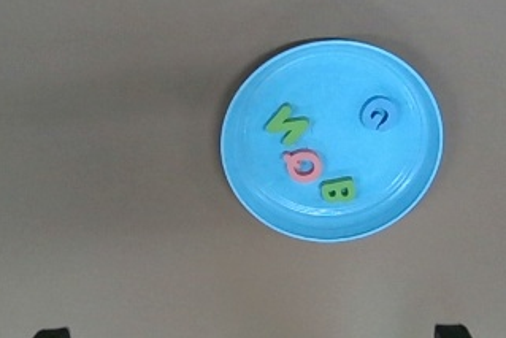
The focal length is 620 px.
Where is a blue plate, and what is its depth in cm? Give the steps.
Location: (330, 138)
Edge pixels: (233, 190), (430, 91)
Size in pixels = √((430 - 233)² + (190 - 91)²) = 220 px
Physical size ≈ 19.8 cm
Depth = focal length × physical size / size in pixels = 620 × 19.8 / 220 = 55.8 cm
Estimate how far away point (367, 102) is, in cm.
55.6
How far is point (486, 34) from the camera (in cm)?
54.1
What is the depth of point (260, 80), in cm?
53.3
